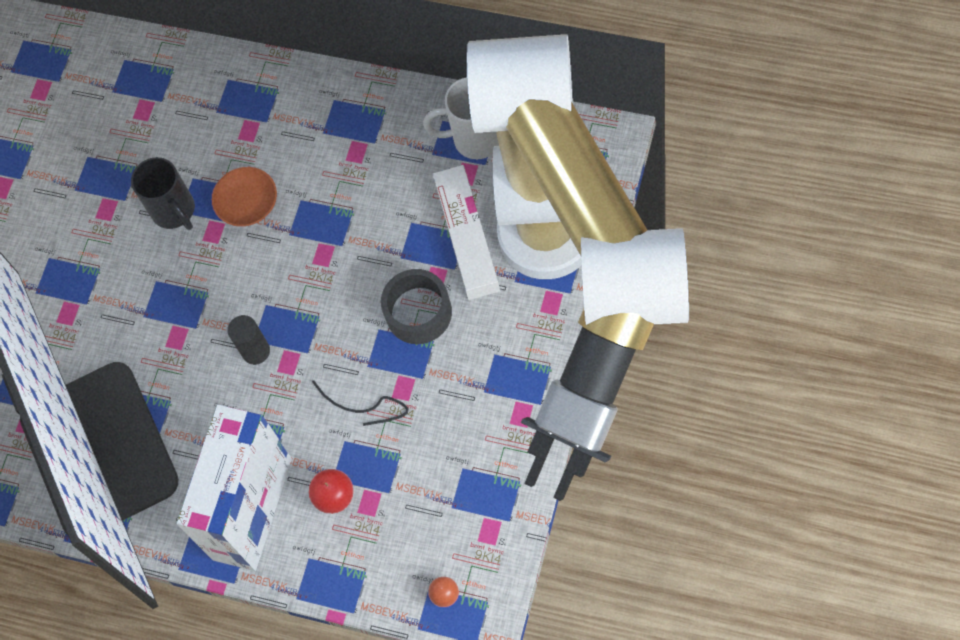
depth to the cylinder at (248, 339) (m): 2.4
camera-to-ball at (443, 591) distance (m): 2.2
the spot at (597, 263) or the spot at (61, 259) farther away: spot at (61, 259)
